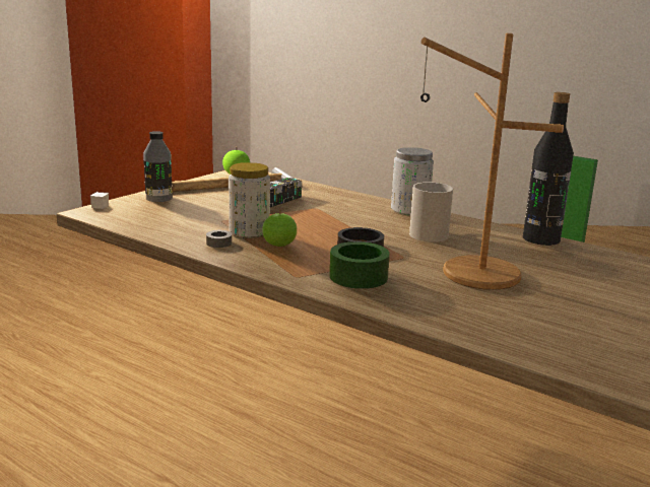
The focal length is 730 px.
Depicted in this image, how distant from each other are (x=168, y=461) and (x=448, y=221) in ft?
3.87

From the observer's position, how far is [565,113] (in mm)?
1418

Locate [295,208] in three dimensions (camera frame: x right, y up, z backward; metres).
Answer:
(-0.068, 0.080, -1.664)

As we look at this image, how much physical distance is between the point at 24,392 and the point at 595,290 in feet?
6.37

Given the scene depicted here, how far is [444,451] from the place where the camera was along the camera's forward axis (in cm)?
222.1

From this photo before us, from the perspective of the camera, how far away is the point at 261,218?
4.755 ft

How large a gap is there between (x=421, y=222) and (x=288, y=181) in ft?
1.29

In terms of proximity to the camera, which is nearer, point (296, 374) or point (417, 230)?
point (417, 230)

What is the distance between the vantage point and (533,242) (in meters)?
1.49

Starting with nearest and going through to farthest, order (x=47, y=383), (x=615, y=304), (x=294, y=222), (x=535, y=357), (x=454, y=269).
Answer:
(x=535, y=357)
(x=615, y=304)
(x=454, y=269)
(x=294, y=222)
(x=47, y=383)

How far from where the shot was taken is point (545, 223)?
57.84 inches

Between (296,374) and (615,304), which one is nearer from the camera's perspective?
(615,304)

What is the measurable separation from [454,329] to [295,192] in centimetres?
72.0

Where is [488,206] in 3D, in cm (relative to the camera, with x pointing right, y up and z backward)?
(28.3, 6.4, -126.8)

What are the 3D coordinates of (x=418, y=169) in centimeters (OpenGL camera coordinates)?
(20.6, 16.1, -160.1)

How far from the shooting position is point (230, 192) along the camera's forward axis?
1.44m

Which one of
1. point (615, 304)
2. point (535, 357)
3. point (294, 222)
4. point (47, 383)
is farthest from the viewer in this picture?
point (47, 383)

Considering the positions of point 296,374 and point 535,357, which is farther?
point 296,374

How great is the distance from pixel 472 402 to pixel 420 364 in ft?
0.95

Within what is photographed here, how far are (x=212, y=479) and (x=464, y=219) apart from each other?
104.9cm

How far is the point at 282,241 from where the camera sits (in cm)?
139.6

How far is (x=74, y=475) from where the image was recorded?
6.753ft

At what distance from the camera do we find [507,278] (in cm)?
127.0
